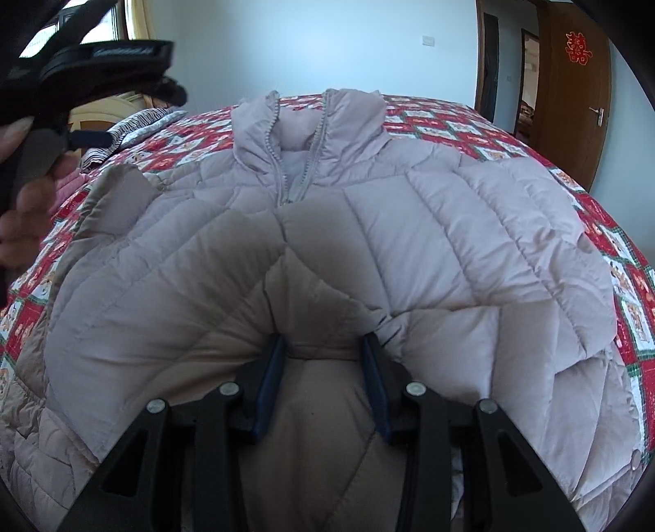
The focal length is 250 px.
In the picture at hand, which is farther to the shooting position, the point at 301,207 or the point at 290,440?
the point at 301,207

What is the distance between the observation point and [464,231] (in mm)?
124

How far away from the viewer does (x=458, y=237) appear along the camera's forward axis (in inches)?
4.85

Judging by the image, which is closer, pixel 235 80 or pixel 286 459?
pixel 286 459

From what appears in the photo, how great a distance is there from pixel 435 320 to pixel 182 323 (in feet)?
0.366

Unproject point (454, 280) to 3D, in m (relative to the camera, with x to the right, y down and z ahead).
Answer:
(0.067, 0.000, 0.113)

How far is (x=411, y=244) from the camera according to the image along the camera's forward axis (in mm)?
124

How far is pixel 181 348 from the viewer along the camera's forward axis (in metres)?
0.097

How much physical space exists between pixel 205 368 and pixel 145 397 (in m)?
0.033

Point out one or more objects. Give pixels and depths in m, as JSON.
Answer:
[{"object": "pale beige quilted puffer jacket", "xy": [369, 229], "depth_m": 0.130}]

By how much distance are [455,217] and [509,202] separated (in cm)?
5.1

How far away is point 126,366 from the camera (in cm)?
8.5

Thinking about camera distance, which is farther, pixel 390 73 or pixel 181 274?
pixel 390 73

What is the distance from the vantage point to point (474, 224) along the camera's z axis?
12.5cm

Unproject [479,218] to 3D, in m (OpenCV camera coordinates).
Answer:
(0.097, -0.037, 0.127)

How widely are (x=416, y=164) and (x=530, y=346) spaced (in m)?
0.207

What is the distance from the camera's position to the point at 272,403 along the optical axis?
0.257ft

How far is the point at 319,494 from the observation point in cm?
6.0
